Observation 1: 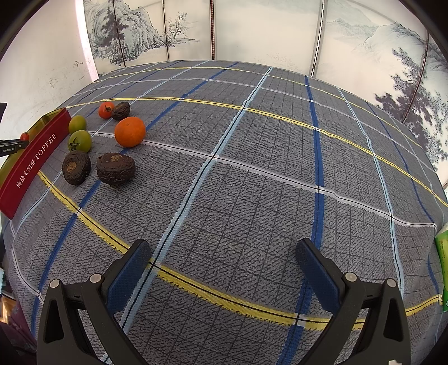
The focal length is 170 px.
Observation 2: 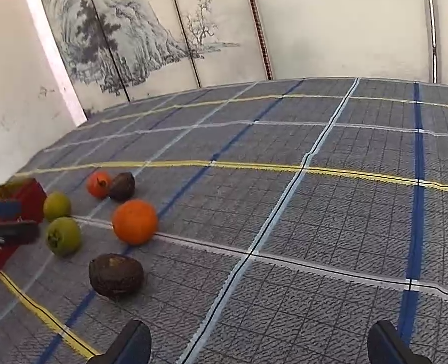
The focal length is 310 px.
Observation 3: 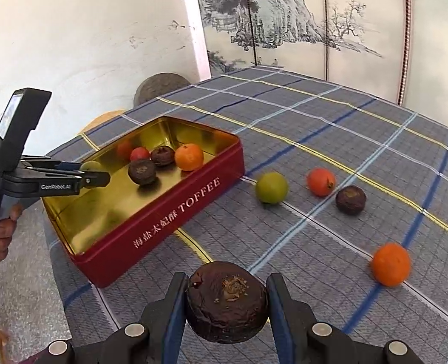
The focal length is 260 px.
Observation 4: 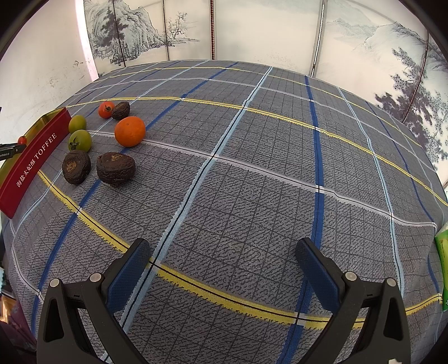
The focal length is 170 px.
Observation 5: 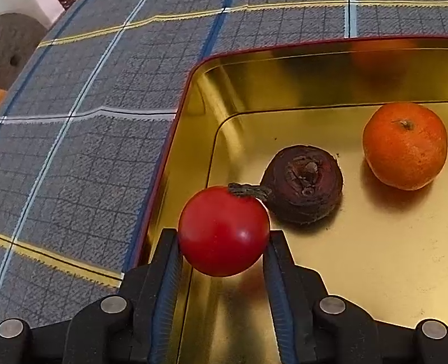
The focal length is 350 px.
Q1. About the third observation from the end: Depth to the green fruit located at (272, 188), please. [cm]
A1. 27.3 centimetres.

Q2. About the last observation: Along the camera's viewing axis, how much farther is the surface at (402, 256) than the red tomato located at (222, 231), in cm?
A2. 2.9 centimetres.

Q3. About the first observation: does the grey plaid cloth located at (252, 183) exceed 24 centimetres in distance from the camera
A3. Nope.

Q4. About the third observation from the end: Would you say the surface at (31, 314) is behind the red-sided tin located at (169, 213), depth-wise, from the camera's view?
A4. Yep.

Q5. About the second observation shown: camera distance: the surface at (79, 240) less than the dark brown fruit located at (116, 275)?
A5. Nope.

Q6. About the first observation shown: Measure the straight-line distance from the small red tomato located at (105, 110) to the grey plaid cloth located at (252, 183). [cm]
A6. 26.3 centimetres.

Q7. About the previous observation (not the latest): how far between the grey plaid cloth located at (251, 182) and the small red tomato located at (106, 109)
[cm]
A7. 26.2 centimetres.

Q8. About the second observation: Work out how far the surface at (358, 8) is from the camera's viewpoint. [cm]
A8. 67.5 centimetres.

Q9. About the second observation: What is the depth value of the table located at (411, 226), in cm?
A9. 17.9 centimetres.

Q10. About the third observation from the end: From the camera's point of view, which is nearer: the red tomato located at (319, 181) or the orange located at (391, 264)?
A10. The orange.

